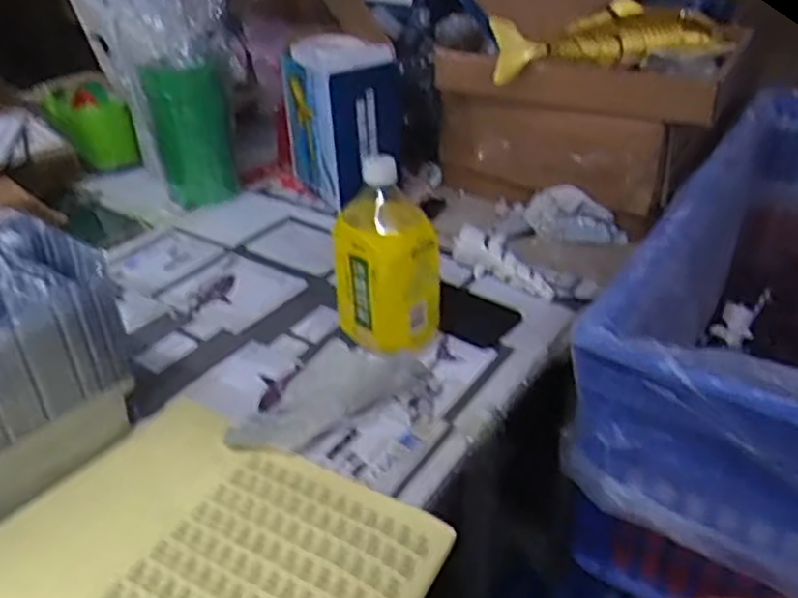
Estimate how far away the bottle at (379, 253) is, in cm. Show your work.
Edge pixels: (381, 153), (392, 353)
Physical size ≈ 20.5 cm
Size in pixels = √((392 − 381)² + (353 − 153)²) = 200 px
Focal length ≈ 700 px
Depth = focal length × physical size / size in pixels = 700 × 20.5 / 200 = 71.8 cm
